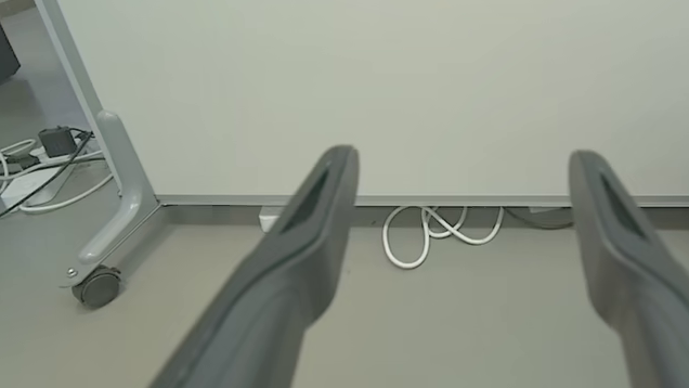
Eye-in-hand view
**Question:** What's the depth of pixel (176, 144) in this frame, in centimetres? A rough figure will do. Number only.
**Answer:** 94

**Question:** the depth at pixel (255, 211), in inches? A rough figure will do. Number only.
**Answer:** 42

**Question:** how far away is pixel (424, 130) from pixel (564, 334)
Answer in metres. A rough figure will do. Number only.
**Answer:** 0.34

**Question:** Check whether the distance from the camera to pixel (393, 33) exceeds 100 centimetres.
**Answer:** No.

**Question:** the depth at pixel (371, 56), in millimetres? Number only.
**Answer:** 732

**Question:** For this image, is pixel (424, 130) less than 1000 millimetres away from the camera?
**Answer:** Yes.

